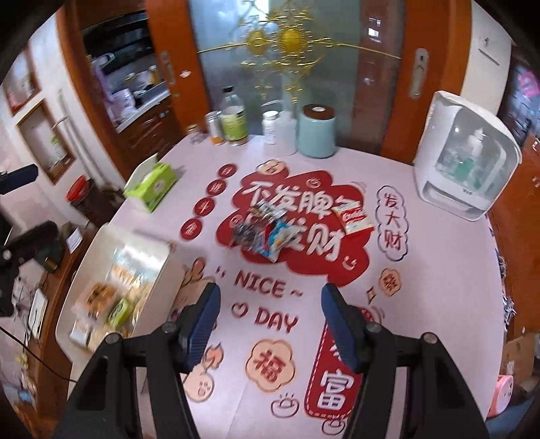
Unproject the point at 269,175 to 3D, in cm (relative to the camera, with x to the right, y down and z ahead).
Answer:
(-0.3, -14.7, 52.1)

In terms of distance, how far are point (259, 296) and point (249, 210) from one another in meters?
0.196

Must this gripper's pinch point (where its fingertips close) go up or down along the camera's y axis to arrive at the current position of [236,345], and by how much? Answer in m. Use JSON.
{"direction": "down", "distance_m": 0.152}

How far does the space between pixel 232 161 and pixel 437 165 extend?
1.794 ft

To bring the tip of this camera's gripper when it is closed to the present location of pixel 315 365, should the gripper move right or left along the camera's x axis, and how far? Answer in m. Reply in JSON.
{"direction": "right", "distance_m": 0.070}

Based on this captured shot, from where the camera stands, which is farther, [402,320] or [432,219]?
[432,219]

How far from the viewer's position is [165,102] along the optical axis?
1232 mm

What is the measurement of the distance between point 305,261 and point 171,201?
1.237ft

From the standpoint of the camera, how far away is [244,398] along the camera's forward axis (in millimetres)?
251

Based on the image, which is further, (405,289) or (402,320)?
(405,289)

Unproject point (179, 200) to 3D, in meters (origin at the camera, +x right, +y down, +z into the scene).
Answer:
(-0.239, -0.083, 0.498)

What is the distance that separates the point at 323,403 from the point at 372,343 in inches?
11.27

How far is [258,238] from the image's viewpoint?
0.400m

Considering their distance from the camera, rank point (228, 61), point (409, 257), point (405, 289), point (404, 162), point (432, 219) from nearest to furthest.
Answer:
point (405, 289)
point (409, 257)
point (432, 219)
point (228, 61)
point (404, 162)

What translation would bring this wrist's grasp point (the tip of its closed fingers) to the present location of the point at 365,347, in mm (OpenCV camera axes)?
(36, 9, -63)

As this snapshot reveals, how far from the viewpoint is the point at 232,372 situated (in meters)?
0.277

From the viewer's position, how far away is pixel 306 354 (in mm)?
289

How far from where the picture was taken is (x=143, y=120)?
3.641ft

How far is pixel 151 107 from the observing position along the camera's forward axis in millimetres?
1130

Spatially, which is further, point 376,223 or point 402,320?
point 376,223

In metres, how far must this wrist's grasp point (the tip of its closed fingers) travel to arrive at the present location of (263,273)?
0.249

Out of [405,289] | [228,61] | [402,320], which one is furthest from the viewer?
[228,61]

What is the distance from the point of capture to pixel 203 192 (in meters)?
0.506

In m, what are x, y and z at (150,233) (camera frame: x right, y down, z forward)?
(-0.298, 0.004, 0.448)

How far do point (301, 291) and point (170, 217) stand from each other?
354 mm

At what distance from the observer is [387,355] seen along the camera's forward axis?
0.057 meters

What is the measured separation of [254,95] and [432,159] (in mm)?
551
